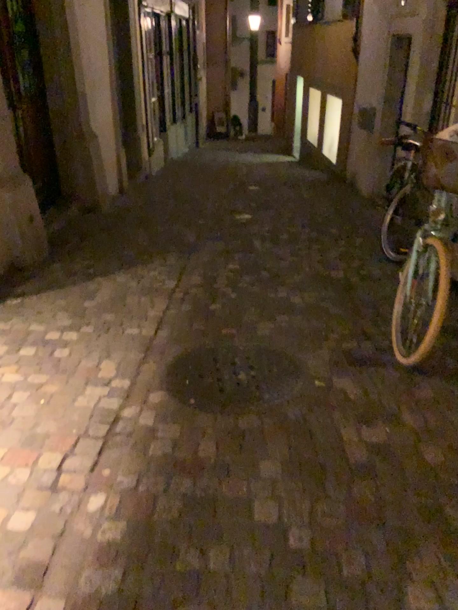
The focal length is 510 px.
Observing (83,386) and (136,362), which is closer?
(83,386)

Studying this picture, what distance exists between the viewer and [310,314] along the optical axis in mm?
3193

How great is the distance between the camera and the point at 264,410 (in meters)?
2.23

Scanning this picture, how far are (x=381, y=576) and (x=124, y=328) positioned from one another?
1.99 m

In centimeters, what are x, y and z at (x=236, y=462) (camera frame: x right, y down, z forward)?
(3, 61, 190)

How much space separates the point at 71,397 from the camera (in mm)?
2307

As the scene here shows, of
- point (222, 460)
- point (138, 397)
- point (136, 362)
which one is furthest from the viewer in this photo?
point (136, 362)

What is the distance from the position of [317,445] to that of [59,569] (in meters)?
0.99

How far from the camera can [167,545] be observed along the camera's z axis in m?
1.56

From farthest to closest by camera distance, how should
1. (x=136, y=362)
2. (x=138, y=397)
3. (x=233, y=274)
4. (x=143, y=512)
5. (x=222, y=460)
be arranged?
(x=233, y=274)
(x=136, y=362)
(x=138, y=397)
(x=222, y=460)
(x=143, y=512)

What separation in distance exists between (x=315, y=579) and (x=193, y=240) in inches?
142

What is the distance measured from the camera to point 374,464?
73.4 inches

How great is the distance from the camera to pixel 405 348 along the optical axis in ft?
8.85

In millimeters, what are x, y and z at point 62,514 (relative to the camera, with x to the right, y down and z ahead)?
(-544, 710, 1679)

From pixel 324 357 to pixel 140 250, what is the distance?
7.60 ft

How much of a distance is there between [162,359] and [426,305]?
1.44m

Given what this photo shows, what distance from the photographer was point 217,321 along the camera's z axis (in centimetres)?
312

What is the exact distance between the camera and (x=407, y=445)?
1.96 metres

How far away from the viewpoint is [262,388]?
2414mm

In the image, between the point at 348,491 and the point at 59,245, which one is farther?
the point at 59,245

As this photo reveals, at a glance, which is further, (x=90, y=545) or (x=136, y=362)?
(x=136, y=362)

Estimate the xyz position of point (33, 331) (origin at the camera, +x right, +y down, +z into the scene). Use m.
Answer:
(-1.12, 0.19, 2.94)

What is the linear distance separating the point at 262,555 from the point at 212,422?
0.71 metres
